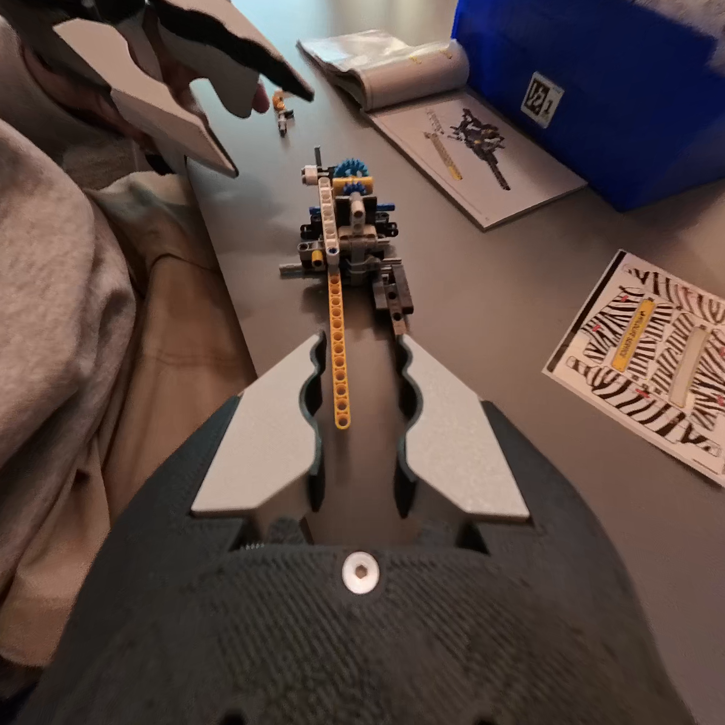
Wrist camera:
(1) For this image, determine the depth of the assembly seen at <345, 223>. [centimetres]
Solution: 18 centimetres
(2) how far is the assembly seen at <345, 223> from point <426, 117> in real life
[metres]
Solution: 0.23 metres
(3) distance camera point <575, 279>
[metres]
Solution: 0.23 metres
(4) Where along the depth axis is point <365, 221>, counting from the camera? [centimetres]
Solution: 19 centimetres
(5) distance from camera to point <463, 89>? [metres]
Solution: 0.35 metres
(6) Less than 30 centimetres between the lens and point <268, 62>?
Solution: yes
